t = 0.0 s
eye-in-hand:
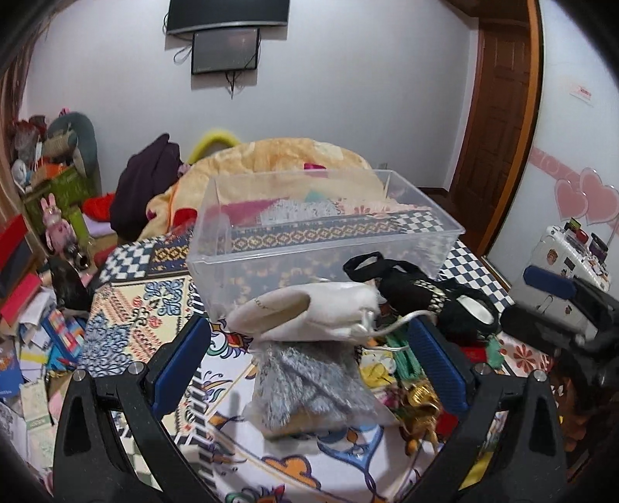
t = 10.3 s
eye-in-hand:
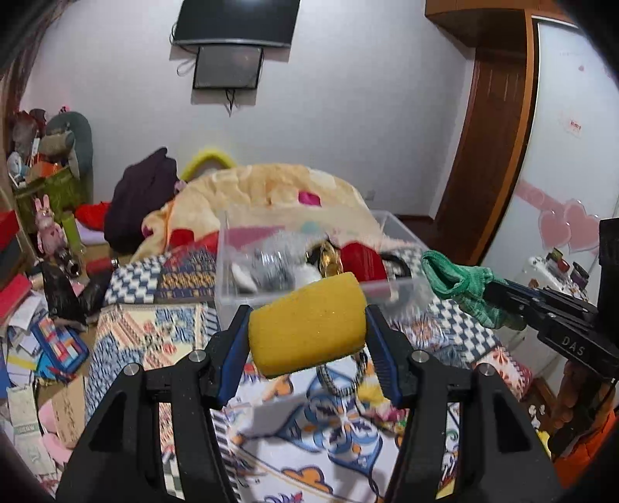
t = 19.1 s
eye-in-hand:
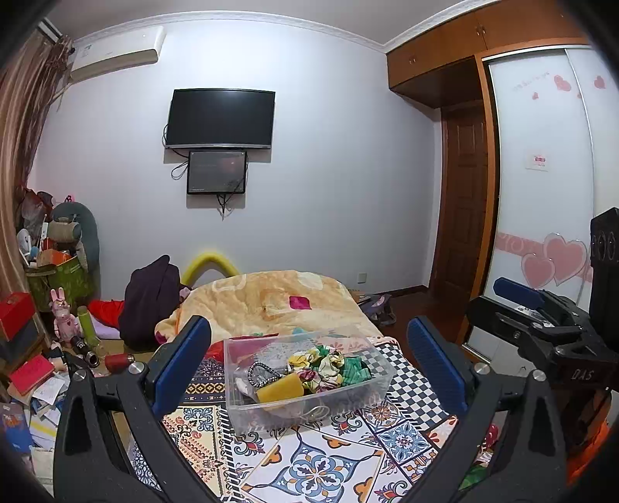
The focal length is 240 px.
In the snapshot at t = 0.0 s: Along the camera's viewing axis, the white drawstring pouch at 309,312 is eleven centimetres out.
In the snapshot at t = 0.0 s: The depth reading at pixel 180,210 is fifty-seven centimetres.
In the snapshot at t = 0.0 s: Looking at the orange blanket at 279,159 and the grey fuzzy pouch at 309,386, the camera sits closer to the grey fuzzy pouch.
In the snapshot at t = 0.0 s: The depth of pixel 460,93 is one hundred fifty-three centimetres.
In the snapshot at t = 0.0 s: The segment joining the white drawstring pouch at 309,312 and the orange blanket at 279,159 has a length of seventy-four centimetres.
